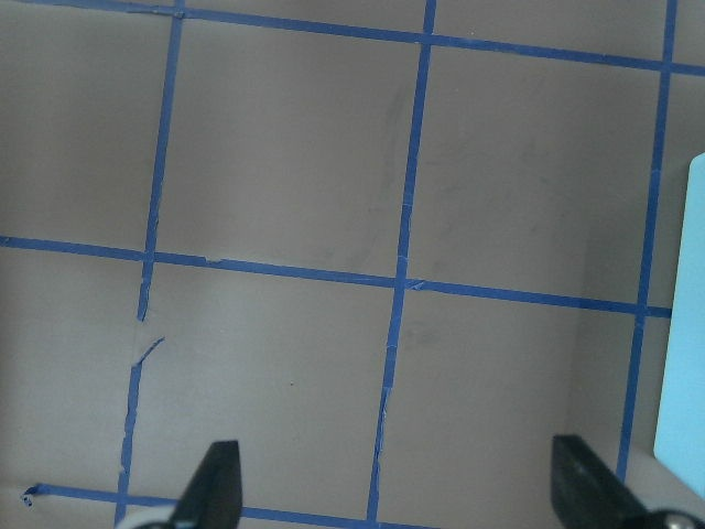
Measure how far point (278, 223) and point (464, 261) are from each other. Use millimeters.
~185 mm.
camera to point (598, 201) distance pls
Use millimeters.
~496 mm.
For this image, is point (402, 29) less than 200 mm away from the camera? (Y/N)
N.
Could you estimate how far point (110, 412) is from the camera in millimeters?
~496 mm.
